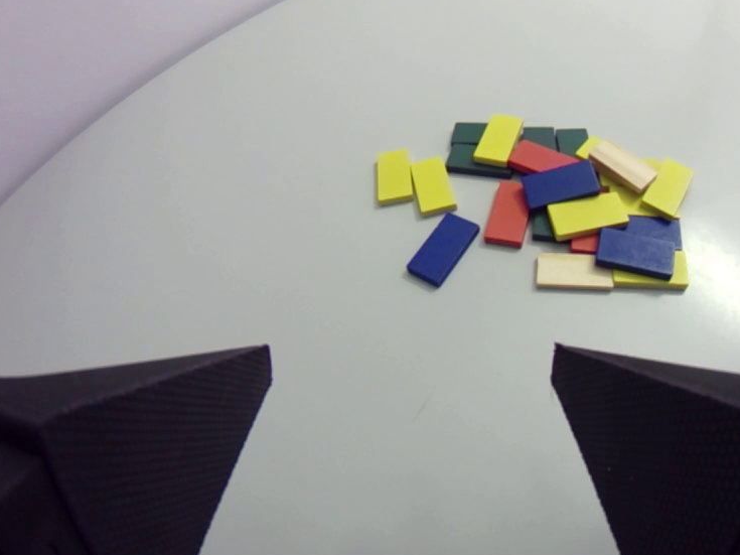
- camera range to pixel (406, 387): 22 centimeters.
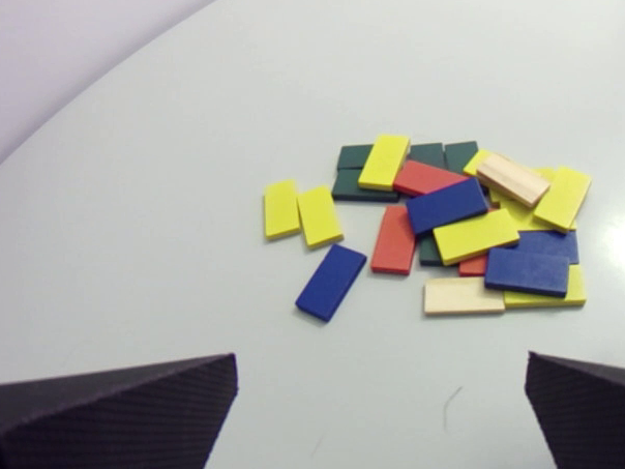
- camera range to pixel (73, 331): 30 centimeters.
